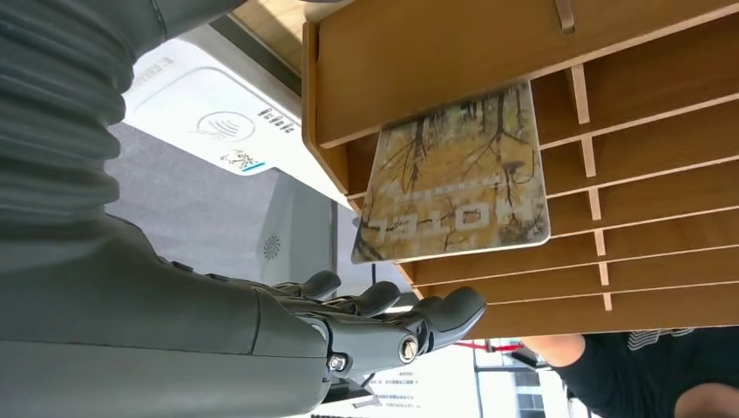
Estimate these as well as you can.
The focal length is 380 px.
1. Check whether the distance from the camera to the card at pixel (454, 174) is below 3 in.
no
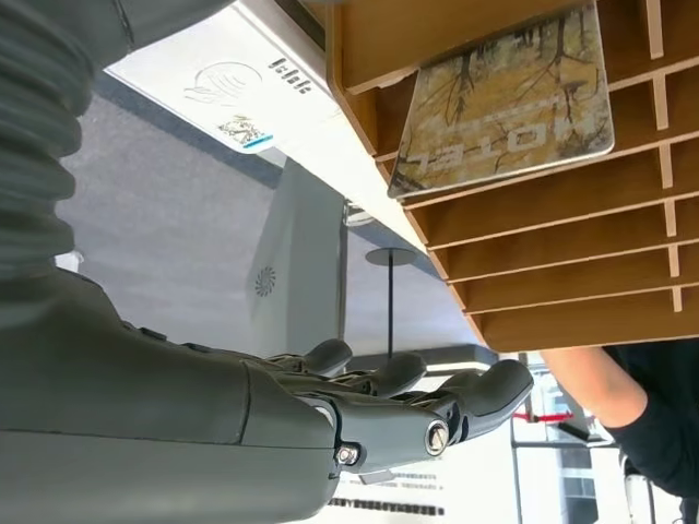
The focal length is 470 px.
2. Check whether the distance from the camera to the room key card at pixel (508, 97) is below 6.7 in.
yes
